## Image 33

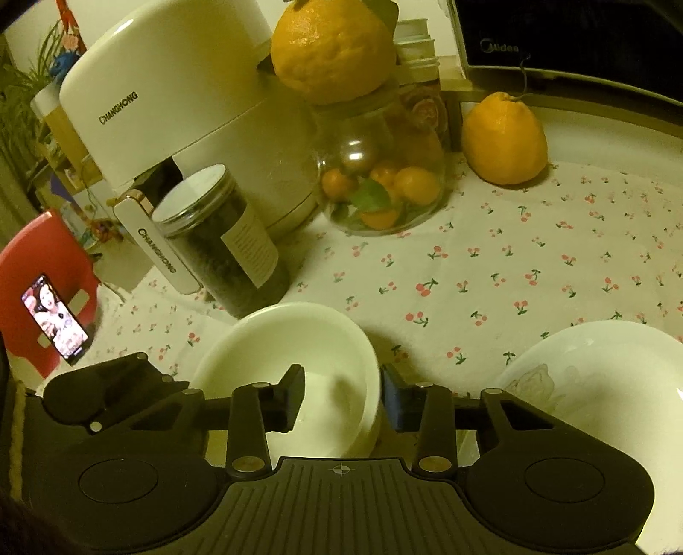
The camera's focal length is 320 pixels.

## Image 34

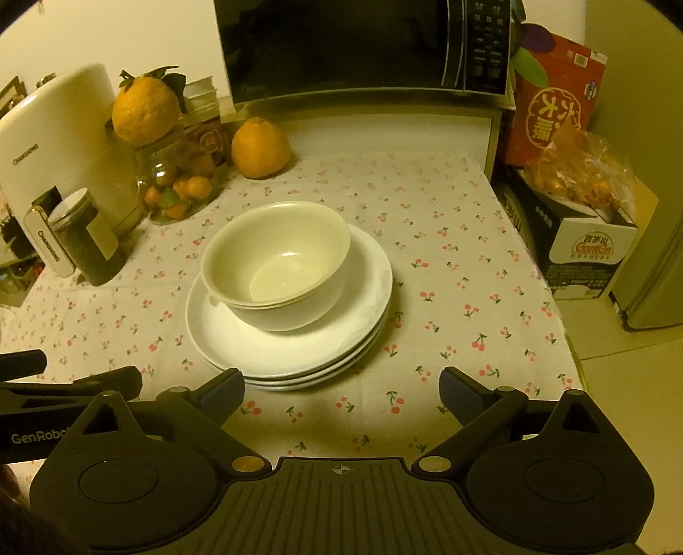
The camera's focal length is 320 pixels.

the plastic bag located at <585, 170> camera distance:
18 inches
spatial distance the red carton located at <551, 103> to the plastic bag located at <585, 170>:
7 inches
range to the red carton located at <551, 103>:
20 inches
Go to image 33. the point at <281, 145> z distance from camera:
11 inches
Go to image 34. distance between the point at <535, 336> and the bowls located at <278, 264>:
10 inches
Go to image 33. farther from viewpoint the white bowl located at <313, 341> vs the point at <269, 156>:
the point at <269, 156>
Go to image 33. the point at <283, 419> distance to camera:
4 inches
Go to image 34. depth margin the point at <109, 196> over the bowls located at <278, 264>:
3 inches
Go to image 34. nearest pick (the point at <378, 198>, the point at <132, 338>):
the point at <132, 338>
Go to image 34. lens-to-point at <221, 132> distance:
19 inches
